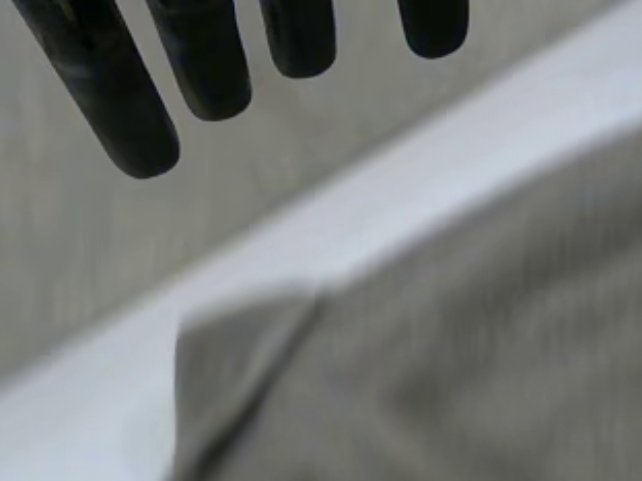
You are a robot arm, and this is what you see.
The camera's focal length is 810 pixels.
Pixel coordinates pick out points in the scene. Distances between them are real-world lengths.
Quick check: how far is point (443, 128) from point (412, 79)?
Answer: 0.053 meters
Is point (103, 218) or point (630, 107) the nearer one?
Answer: point (630, 107)
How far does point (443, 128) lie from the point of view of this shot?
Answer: 0.748 meters
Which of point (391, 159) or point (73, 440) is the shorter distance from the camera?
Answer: point (73, 440)
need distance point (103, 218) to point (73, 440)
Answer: 0.217 meters
